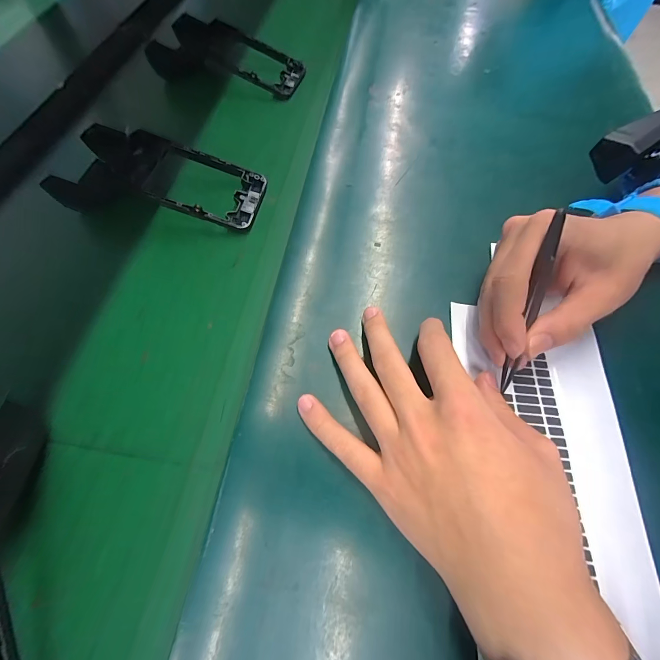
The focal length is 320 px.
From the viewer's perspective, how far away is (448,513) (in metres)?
0.150

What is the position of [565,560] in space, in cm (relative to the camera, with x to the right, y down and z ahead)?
(9.5, 9.3, 13.1)

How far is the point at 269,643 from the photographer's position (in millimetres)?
158

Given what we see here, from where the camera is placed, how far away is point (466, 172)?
31.7 centimetres

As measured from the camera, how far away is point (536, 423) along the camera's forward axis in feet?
0.684

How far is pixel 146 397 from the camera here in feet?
0.745

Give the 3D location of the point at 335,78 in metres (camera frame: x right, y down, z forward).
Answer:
(0.007, -0.296, 0.382)

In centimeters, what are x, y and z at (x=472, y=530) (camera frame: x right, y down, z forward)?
(6.2, 8.8, 14.2)

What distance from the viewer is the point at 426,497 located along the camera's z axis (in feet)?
0.517

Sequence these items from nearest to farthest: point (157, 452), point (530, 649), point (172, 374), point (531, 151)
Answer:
point (530, 649) < point (157, 452) < point (172, 374) < point (531, 151)

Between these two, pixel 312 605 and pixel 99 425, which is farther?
pixel 99 425

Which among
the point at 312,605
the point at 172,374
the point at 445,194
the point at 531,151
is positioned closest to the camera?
the point at 312,605

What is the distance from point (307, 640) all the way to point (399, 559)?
0.193 feet

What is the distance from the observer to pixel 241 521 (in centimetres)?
18.0

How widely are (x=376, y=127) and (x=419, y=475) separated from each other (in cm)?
34.6

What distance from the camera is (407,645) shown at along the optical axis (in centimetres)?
16.0

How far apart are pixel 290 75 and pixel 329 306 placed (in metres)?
0.341

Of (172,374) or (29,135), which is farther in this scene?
(29,135)

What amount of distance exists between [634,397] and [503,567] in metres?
0.167

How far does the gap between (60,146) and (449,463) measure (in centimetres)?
47.1

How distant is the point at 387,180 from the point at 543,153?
6.74 inches

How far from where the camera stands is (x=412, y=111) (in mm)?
359

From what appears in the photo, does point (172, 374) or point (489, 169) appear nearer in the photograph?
point (172, 374)
